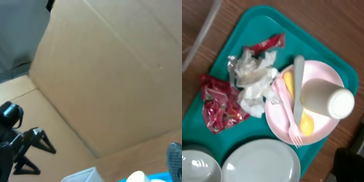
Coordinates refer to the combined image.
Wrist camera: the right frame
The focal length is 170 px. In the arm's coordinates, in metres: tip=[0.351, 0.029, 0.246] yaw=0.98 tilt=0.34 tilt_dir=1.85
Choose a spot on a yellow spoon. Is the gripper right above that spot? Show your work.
Yellow spoon: at (308, 124)
Spot straight below the gripper: (227, 88)
Offset right in the image ≈ 0.181 m
Offset up in the image ≈ -0.090 m
Image right, in the arm's axes = (cos(yaw), sin(yaw)) = (cos(0.98), sin(0.98)) = (0.557, 0.830)
Image up, in the arm's axes = (-sin(yaw), cos(yaw)) = (-0.830, 0.557)
Move = offset right × image right + offset up × image up = 0.181 × (0.557, 0.830) + (-0.090) × (-0.830, 0.557) = (0.176, 0.100) m
Goal = tip + move = (0.351, 0.029) + (0.176, 0.100) = (0.527, 0.129) m
Distance to move = √(0.176² + 0.100²) = 0.202 m
Lined up (within 0.02 m)? 0.202 ≥ 0.02, so no
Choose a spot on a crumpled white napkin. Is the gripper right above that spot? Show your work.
Crumpled white napkin: at (254, 80)
Spot straight below the gripper: (227, 88)
Offset right in the image ≈ 0.044 m
Offset up in the image ≈ 0.017 m
Image right, in the arm's axes = (cos(yaw), sin(yaw)) = (cos(0.98), sin(0.98)) = (0.557, 0.830)
Image up, in the arm's axes = (-sin(yaw), cos(yaw)) = (-0.830, 0.557)
Move = offset right × image right + offset up × image up = 0.044 × (0.557, 0.830) + 0.017 × (-0.830, 0.557) = (0.010, 0.046) m
Goal = tip + move = (0.351, 0.029) + (0.010, 0.046) = (0.361, 0.075) m
Distance to move = √(0.010² + 0.046²) = 0.047 m
Lined up (within 0.02 m)? 0.047 ≥ 0.02, so no
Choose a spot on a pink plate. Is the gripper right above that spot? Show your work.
Pink plate: at (332, 127)
Spot straight below the gripper: (227, 88)
Offset right in the image ≈ 0.236 m
Offset up in the image ≈ -0.098 m
Image right, in the arm's axes = (cos(yaw), sin(yaw)) = (cos(0.98), sin(0.98)) = (0.557, 0.830)
Image up, in the arm's axes = (-sin(yaw), cos(yaw)) = (-0.830, 0.557)
Move = offset right × image right + offset up × image up = 0.236 × (0.557, 0.830) + (-0.098) × (-0.830, 0.557) = (0.213, 0.141) m
Goal = tip + move = (0.351, 0.029) + (0.213, 0.141) = (0.564, 0.170) m
Distance to move = √(0.213² + 0.141²) = 0.255 m
Lined up (within 0.02 m)? 0.255 ≥ 0.02, so no
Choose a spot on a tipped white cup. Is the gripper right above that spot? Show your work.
Tipped white cup: at (327, 98)
Spot straight below the gripper: (227, 88)
Offset right in the image ≈ 0.168 m
Offset up in the image ≈ -0.014 m
Image right, in the arm's axes = (cos(yaw), sin(yaw)) = (cos(0.98), sin(0.98)) = (0.557, 0.830)
Image up, in the arm's axes = (-sin(yaw), cos(yaw)) = (-0.830, 0.557)
Move = offset right × image right + offset up × image up = 0.168 × (0.557, 0.830) + (-0.014) × (-0.830, 0.557) = (0.105, 0.132) m
Goal = tip + move = (0.351, 0.029) + (0.105, 0.132) = (0.456, 0.161) m
Distance to move = √(0.105² + 0.132²) = 0.169 m
Lined up (within 0.02 m)? 0.169 ≥ 0.02, so no
